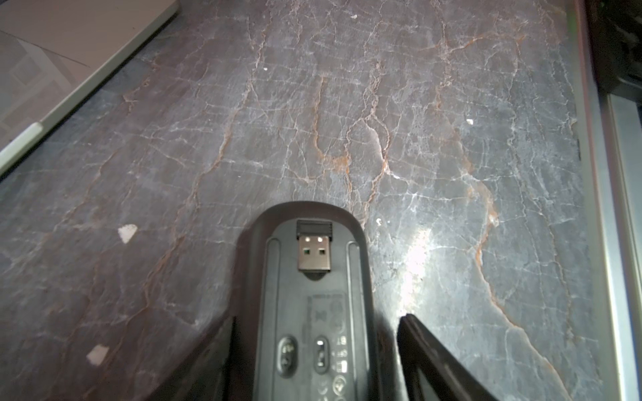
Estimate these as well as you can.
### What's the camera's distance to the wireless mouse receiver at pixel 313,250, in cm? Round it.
9 centimetres.

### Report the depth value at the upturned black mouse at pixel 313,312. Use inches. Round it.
3 inches.

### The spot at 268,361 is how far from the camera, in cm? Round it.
7 centimetres.

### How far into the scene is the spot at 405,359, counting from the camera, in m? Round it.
0.09 metres.

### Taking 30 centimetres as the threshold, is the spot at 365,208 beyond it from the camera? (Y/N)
N.

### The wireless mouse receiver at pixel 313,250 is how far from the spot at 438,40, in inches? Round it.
8 inches.

